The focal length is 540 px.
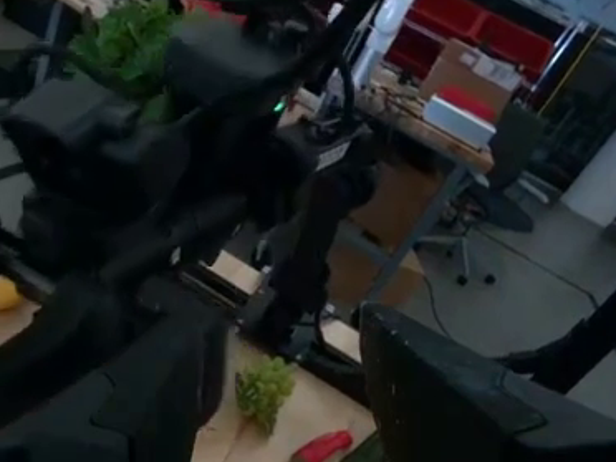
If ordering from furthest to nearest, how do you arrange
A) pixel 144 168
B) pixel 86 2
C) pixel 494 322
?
pixel 494 322 > pixel 86 2 > pixel 144 168

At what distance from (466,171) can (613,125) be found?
3711 mm

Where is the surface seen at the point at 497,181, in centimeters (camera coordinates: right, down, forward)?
(122.7, -32.5, 370.9)

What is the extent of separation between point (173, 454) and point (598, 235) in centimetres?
691.9

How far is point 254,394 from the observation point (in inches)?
27.80

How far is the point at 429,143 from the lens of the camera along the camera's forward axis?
245.4 centimetres

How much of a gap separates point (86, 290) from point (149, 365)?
0.460 feet

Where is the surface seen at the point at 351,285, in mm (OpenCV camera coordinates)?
(222, 291, 2906)

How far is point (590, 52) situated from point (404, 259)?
359.7 cm

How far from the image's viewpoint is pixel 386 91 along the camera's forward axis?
8.370ft

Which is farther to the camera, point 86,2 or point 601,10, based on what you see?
point 601,10

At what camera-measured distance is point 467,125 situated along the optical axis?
245.9 cm

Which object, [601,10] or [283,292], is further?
[601,10]

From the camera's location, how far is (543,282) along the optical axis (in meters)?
4.76

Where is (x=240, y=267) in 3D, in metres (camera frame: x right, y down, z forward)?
(-0.131, 0.070, 1.022)

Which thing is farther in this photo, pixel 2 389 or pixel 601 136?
pixel 601 136

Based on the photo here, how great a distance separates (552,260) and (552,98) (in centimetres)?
153.0

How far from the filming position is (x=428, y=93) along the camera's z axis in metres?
2.84

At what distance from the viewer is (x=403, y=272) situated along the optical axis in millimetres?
2925

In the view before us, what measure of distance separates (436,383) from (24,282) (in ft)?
0.72

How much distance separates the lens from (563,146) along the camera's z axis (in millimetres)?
5640

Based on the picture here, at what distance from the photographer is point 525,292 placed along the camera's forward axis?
4329mm

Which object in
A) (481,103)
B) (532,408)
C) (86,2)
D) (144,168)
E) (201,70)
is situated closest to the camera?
(532,408)
